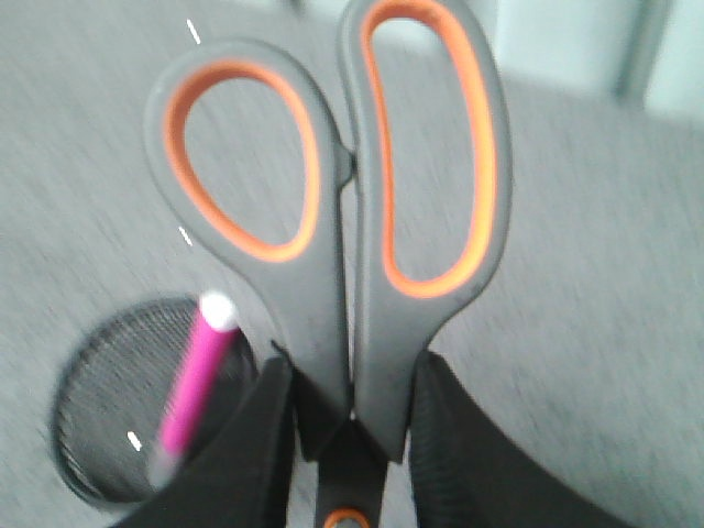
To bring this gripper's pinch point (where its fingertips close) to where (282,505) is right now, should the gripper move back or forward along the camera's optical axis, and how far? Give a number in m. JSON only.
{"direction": "back", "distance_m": 0.029}

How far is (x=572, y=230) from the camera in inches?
13.63

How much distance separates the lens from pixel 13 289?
0.366 meters

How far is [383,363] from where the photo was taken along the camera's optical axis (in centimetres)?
11.0

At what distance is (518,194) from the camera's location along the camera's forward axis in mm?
366

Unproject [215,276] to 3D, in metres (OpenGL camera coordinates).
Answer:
(-0.093, -0.016, -0.356)

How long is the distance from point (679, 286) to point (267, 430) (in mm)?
311

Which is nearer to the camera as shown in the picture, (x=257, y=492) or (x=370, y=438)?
(x=257, y=492)

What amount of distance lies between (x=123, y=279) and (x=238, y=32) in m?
0.257

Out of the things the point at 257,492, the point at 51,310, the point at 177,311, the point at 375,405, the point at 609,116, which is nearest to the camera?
the point at 257,492

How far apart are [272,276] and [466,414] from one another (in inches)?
1.84

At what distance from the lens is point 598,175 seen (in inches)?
14.42

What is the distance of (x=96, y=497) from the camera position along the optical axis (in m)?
0.213

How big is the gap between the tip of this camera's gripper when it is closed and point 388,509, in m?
0.180

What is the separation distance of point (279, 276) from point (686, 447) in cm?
26.1

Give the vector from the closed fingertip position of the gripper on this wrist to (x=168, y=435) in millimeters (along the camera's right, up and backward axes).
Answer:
(-83, -48, -121)

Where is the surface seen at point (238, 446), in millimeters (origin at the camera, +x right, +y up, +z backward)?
(-17, -29, -80)

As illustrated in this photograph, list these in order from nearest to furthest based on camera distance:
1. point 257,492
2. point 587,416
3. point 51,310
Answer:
point 257,492, point 587,416, point 51,310

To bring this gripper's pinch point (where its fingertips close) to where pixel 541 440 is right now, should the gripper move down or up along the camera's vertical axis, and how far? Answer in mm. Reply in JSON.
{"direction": "down", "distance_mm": 66}

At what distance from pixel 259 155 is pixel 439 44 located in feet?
0.587

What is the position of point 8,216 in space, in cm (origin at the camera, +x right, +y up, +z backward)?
(-25.7, 2.7, -40.2)

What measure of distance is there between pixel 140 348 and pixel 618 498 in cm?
23.9

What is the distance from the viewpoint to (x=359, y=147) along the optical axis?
0.368 feet

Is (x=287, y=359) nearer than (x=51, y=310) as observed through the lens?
Yes

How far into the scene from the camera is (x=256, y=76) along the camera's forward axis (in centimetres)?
11.2

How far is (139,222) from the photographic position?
0.386 meters

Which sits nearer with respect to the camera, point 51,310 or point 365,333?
point 365,333
